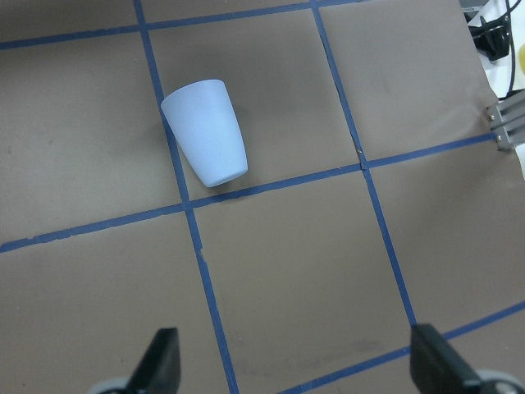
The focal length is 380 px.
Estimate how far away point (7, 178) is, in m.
0.429
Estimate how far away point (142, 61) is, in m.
0.481
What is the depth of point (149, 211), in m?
0.450
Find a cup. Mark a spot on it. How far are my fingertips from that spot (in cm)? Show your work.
Where the fingertips would meet: at (292, 335), depth ≈ 16.0 cm
Cup: at (199, 114), depth ≈ 40.8 cm
Forward = object depth - fingertip depth = 40.8 - 16.0 = 24.8 cm
Right of the fingertips ≈ -8.0 cm
Down from the fingertips ≈ -14.8 cm
Straight-line distance = √(forward² + right² + down²) = √(24.8² + (-8.0)² + (-14.8)²) = 30.0 cm
